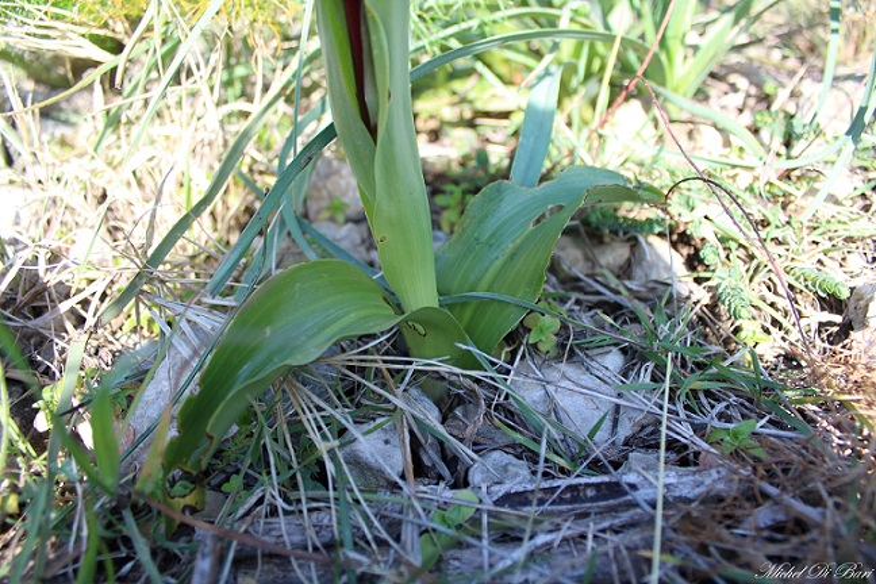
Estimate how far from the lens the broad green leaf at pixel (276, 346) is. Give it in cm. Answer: About 36 cm from the camera.
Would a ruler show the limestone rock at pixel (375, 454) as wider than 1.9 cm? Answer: yes
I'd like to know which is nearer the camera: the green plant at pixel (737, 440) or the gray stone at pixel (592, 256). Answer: That's the green plant.
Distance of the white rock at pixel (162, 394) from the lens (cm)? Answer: Roughly 41 cm from the viewpoint.
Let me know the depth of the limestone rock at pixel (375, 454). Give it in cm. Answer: Depth: 37 cm.
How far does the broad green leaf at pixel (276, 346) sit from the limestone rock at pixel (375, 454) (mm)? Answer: Close to 63 mm.
